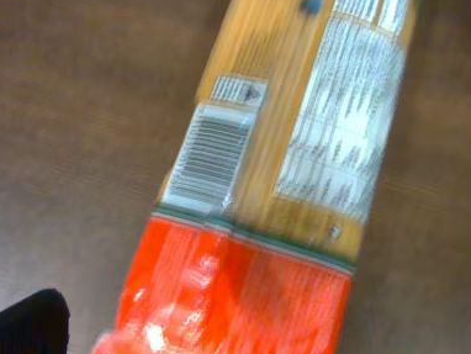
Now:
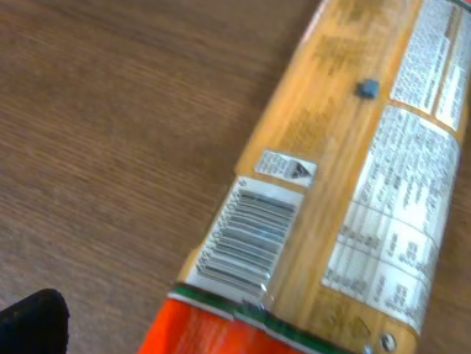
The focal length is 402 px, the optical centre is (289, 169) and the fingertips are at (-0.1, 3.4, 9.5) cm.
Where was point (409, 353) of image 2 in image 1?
[355, 237]
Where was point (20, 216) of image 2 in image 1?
[14, 161]
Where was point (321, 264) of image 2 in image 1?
[275, 175]
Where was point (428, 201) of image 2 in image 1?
[369, 108]
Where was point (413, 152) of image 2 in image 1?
[355, 62]
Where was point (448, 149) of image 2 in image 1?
[390, 55]
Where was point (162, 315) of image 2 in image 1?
[147, 230]
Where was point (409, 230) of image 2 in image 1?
[352, 136]
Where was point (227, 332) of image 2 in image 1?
[200, 238]
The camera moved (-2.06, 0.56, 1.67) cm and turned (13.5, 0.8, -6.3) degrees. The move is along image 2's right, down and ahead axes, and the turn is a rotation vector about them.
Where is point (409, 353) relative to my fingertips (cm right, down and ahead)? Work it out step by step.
Same point in image 1: (355, 237)
Lens distortion: small
With the camera's turn undone = (355, 237) rotated by (-13.5, -0.8, 6.3) degrees = (340, 347)
Disparity in x = 340 − 409 = -69 px
Pixels from centre = 340 − 289 = 51 px
Depth = (focal length × move right − pixels from centre × move ahead) ÷ disparity = (402 × (-2.06) − 51 × 1.67) ÷ (-69) = (-828.12 − 85.17) ÷ (-69) = -913.29 ÷ (-69) = 13.2 cm
Right of the camera = (x − centre x) × depth ÷ focal length = (409 − 289) × 13.2 ÷ 402 = 3.9 cm
Down from the camera = (y − centre y) × depth ÷ focal length = (353 − 169) × 13.2 ÷ 402 = 6.0 cm
Offset = (right, down, depth) − fingertips = (3.9, 6.0, 13.2) − (-0.1, 3.4, 9.5) = (4.0, 2.6, 3.7) cm
Is that point where the fingertips would close? no
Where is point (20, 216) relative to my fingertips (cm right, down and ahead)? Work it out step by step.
Same point in image 1: (14, 161)
Lens distortion: small
With the camera's turn undone = (14, 161) rotated by (-13.5, -0.8, 6.3) degrees = (-1, 226)
Disparity in x = -1 − 20 = -21 px
Pixels from centre = -1 − 289 = -290 px
Depth = (focal length × move right − pixels from centre × move ahead) ÷ disparity = (402 × (-2.06) − (-290) × 1.67) ÷ (-21) = (-828.12 − (-484.3)) ÷ (-21) = -343.82 ÷ (-21) = 16.4 cm
Right of the camera = (x − centre x) × depth ÷ focal length = (20 − 289) × 16.4 ÷ 402 = -11.0 cm
Down from the camera = (y − centre y) × depth ÷ focal length = (216 − 169) × 16.4 ÷ 402 = 1.9 cm
Offset = (right, down, depth) − fingertips = (-11.0, 1.9, 16.4) − (-0.1, 3.4, 9.5) = (-10.9, -1.5, 6.9) cm
Is that point where the fingertips would close? no
